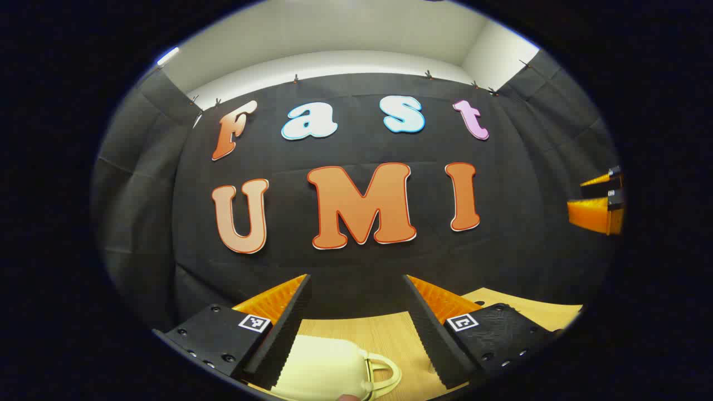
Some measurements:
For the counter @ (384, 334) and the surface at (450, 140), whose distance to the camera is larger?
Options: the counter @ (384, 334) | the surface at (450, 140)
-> the surface at (450, 140)
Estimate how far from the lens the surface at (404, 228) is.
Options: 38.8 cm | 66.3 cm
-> 66.3 cm
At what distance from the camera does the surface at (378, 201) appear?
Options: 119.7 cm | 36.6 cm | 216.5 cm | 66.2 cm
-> 66.2 cm
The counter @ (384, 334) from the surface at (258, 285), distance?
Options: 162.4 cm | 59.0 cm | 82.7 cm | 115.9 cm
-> 59.0 cm
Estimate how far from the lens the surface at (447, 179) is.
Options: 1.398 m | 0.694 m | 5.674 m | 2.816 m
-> 0.694 m
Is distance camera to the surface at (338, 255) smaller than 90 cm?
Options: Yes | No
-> Yes
